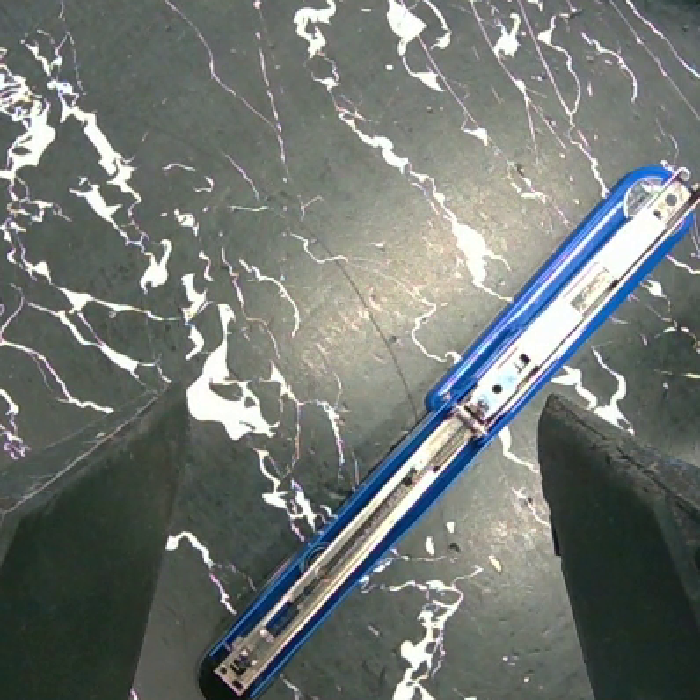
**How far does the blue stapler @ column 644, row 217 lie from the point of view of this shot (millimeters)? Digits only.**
283

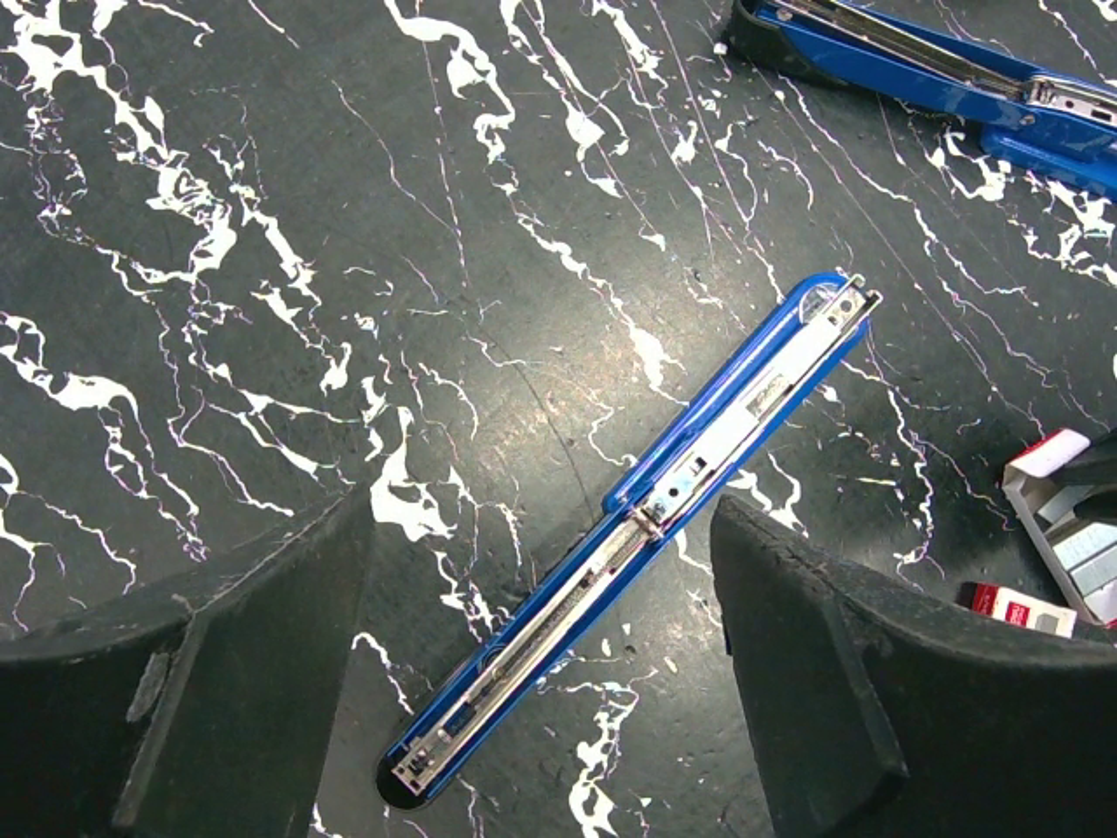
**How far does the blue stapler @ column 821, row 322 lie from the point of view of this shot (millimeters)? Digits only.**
285

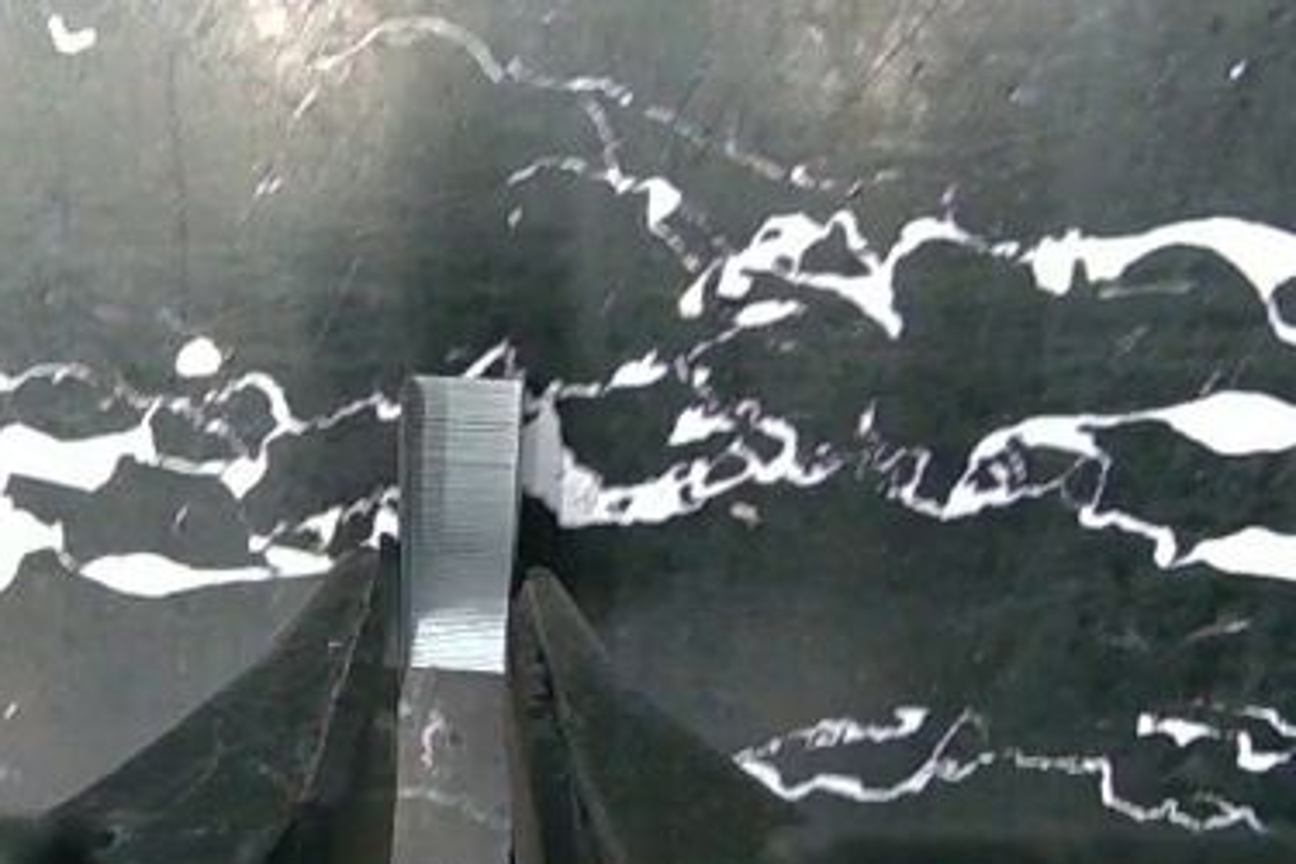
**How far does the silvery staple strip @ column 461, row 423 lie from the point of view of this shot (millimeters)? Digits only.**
146

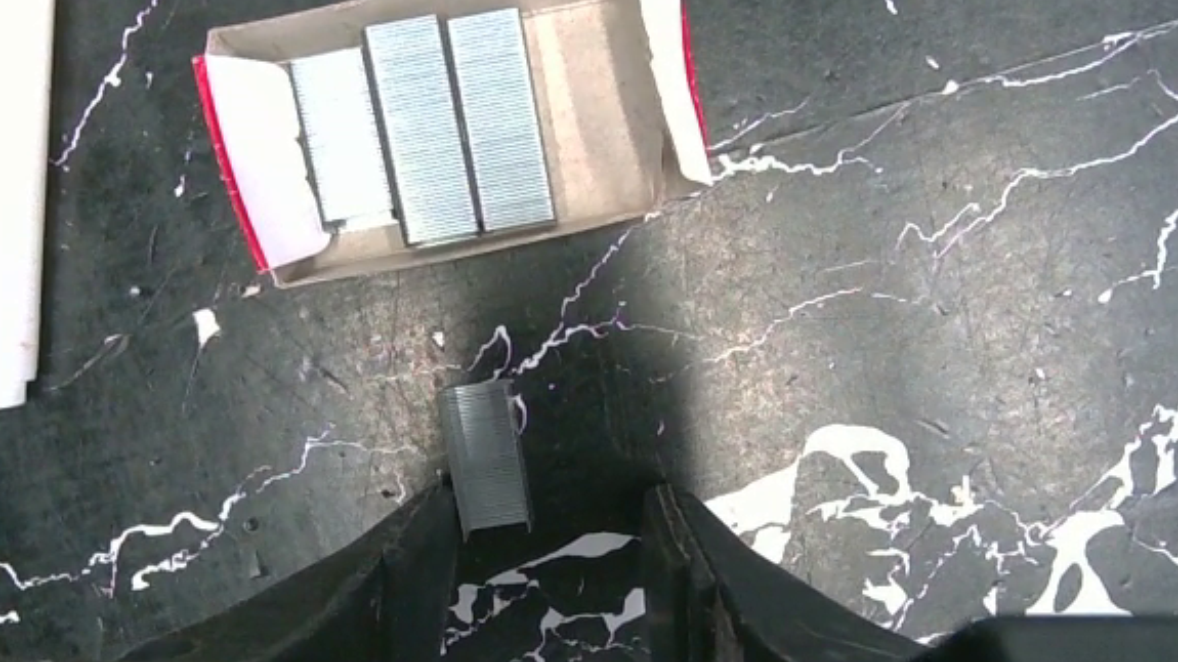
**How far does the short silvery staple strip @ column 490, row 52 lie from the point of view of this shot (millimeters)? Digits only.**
131

